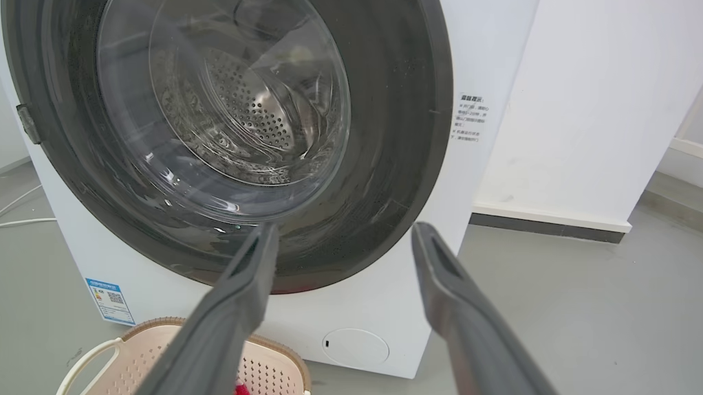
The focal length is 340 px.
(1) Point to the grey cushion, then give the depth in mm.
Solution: I can't tell, because I don't see any grey cushion.
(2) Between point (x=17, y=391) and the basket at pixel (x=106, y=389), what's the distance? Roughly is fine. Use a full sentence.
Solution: The straight-line distance between point (x=17, y=391) and the basket at pixel (x=106, y=389) is 248 millimeters.
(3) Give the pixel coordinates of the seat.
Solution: I can't tell, because I don't see any seat.
